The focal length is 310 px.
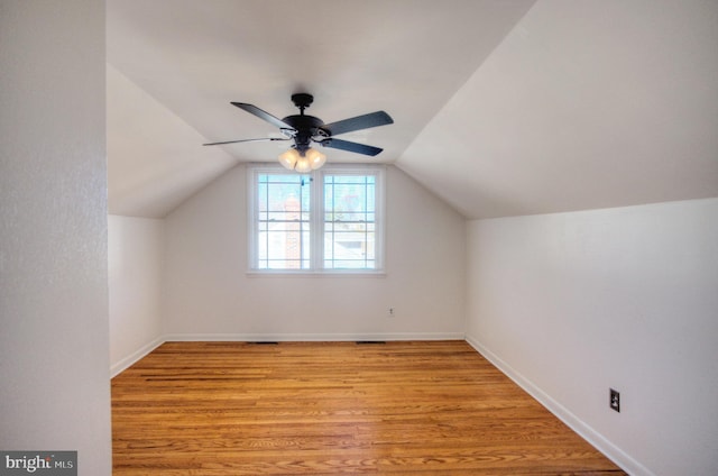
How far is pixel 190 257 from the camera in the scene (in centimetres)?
412

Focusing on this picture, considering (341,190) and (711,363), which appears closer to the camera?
(711,363)

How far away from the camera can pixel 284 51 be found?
162 cm

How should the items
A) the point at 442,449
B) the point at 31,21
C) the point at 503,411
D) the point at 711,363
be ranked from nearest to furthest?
the point at 31,21 < the point at 711,363 < the point at 442,449 < the point at 503,411

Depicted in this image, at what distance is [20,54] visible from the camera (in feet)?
1.94

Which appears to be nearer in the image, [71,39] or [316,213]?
[71,39]

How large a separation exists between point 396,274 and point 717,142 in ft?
10.8

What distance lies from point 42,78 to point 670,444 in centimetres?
295

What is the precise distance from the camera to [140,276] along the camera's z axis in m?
3.65

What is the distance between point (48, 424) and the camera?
26.0 inches

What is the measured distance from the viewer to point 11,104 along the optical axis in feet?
1.90

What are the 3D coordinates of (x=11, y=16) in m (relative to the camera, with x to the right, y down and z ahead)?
(-0.65, -0.41, 0.58)

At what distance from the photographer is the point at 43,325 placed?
650 millimetres

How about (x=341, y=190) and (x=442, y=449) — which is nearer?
(x=442, y=449)

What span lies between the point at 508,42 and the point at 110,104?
2.32 metres

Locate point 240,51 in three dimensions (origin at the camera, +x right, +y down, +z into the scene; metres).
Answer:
(-0.62, -0.97, 1.62)

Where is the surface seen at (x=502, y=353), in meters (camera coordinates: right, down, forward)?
(1.56, 1.26, 3.39)

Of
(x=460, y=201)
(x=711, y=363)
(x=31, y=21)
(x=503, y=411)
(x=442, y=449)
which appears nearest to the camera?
(x=31, y=21)

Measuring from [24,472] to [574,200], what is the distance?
284 cm

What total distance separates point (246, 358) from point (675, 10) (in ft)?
13.5

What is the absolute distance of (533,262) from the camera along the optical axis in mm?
2898

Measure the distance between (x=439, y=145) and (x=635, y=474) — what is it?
8.62 feet

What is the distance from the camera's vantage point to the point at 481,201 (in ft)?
11.0
